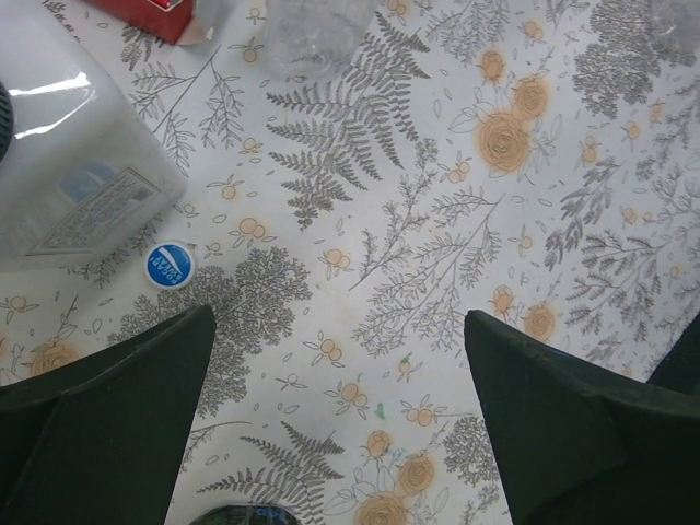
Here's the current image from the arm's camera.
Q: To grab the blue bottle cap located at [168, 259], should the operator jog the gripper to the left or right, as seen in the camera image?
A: Left.
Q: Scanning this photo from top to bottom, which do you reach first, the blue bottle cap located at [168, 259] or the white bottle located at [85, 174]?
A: The white bottle.
